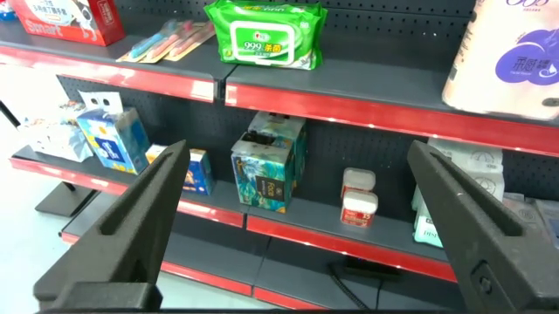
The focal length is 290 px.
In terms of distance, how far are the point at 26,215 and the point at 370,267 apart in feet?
4.782

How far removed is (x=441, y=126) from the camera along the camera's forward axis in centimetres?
44.4

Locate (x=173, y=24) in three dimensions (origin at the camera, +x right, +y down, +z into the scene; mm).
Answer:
(-251, -320, 666)

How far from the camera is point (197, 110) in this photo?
3.032 feet

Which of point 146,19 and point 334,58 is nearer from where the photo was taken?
point 334,58

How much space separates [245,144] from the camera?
2.249ft

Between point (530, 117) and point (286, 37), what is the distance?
1.280 ft

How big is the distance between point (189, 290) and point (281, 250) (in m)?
0.360

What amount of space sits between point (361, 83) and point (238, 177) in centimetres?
37.3

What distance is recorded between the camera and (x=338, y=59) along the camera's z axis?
0.568 m

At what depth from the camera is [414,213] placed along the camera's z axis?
780mm

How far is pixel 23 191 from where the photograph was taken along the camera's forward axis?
1.346 m

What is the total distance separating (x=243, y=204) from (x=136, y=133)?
36.9 cm

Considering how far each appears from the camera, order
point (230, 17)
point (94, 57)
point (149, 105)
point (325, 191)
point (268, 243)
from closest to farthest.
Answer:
point (230, 17) → point (94, 57) → point (325, 191) → point (149, 105) → point (268, 243)

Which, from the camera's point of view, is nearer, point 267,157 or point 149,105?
point 267,157

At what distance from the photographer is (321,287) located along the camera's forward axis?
973mm

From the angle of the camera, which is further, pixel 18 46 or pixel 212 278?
pixel 212 278

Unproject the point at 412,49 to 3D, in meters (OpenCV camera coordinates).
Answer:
(0.278, -0.238, 0.605)

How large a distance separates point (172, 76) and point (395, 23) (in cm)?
48.9

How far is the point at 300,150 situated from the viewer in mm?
785

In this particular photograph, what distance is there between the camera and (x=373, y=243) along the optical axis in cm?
70.8

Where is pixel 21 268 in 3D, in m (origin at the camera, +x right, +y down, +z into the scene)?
(-0.985, 0.404, 1.084)

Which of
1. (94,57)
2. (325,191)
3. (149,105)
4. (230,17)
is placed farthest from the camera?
(149,105)
